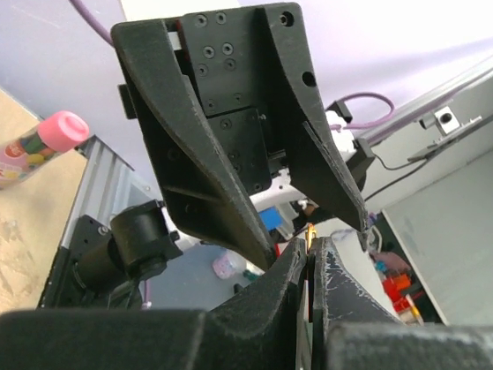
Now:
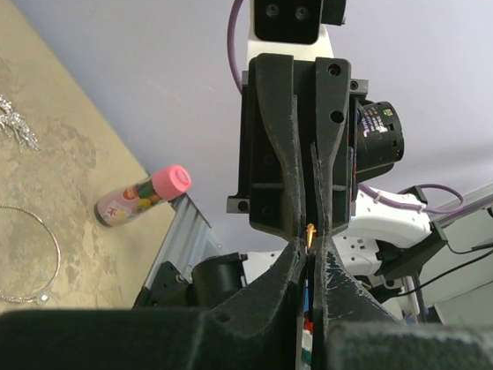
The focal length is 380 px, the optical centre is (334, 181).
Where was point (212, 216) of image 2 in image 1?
[134, 158]
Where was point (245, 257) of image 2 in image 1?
[163, 203]
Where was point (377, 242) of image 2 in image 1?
hidden
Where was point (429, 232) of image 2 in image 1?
[353, 151]
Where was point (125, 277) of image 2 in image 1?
[34, 241]
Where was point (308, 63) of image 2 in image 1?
moved
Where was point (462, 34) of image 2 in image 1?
out of view
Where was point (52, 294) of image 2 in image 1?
out of view
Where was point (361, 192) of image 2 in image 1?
hidden
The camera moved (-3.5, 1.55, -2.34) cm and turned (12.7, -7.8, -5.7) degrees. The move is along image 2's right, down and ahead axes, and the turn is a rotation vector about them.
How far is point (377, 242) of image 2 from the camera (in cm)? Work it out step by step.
In image 1: hidden, so can't triangulate
Depth by eye ≈ 54.7 cm
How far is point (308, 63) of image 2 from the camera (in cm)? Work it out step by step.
In image 1: it moved, so can't triangulate
Depth by eye ≈ 23.2 cm
